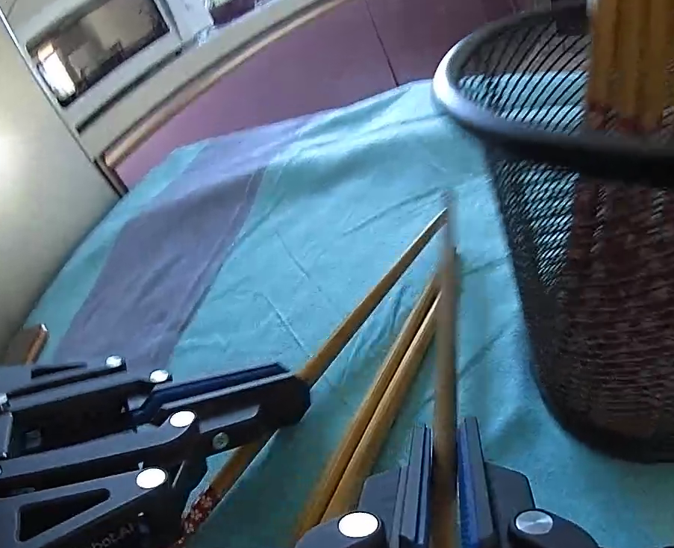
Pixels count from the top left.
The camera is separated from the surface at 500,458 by 4 inches.
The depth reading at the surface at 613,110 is 3 inches.
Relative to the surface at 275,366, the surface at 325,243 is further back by 3 inches.
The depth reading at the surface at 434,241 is 7 inches.
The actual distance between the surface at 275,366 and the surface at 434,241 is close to 3 inches.
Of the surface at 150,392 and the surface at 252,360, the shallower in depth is the surface at 150,392.
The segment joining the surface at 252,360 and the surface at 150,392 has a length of 2 inches.
